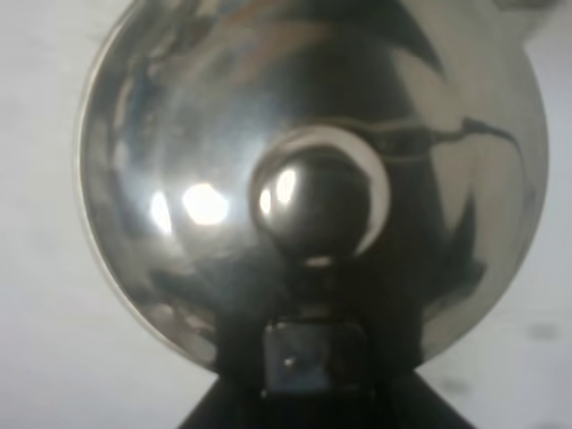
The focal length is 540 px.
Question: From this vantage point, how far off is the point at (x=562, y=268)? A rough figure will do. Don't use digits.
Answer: Thirty-five centimetres

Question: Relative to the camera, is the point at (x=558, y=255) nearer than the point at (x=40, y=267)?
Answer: Nope

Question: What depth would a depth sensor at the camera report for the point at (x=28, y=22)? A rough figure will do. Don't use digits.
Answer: Twenty centimetres

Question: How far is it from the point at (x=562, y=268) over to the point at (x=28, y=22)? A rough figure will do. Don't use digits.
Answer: Thirty-three centimetres

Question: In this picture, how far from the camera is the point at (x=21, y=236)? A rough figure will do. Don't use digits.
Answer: Twenty-two centimetres

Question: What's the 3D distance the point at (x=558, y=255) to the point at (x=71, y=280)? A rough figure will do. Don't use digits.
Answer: Twenty-eight centimetres

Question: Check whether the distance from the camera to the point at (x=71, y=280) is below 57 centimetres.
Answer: Yep

